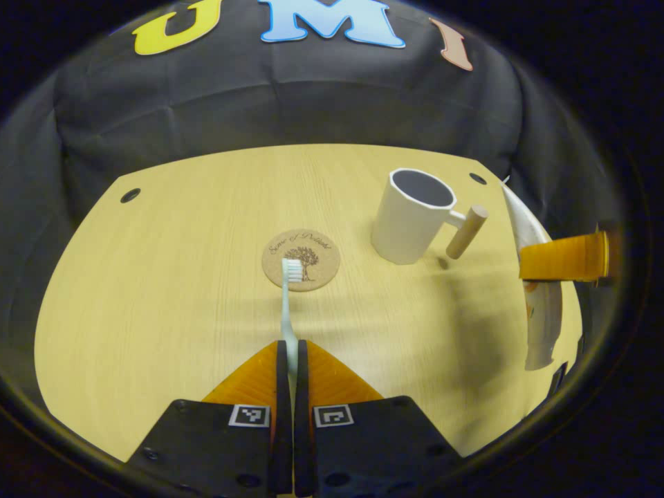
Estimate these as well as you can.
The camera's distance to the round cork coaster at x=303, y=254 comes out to 29 centimetres.
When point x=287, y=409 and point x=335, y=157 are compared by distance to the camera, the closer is point x=287, y=409.
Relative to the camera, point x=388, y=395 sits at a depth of 18 centimetres.
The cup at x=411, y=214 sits 23 centimetres from the camera.
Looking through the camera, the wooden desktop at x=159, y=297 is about 22 centimetres away.
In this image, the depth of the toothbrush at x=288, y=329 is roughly 14 centimetres.
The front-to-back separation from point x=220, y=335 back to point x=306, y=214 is 14 centimetres.
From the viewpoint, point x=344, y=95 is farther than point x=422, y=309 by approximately 24 centimetres.
